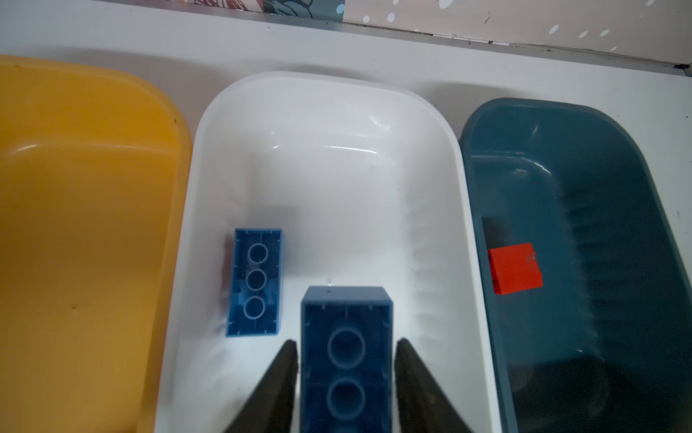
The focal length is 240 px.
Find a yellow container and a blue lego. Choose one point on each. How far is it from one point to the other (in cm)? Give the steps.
Yellow container: pixel (97, 148), depth ≈ 17.7 cm
Blue lego: pixel (344, 314), depth ≈ 8.2 cm
Offset across the image ≈ 19.5 cm
Depth offset = 17.7 - 8.2 = 9.5 cm
Distance = sqrt(offset across the image^2 + depth offset^2) = sqrt(19.5^2 + 9.5^2) = 21.7 cm
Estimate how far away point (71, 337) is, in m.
0.15
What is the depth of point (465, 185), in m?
0.16
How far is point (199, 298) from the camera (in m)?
0.13
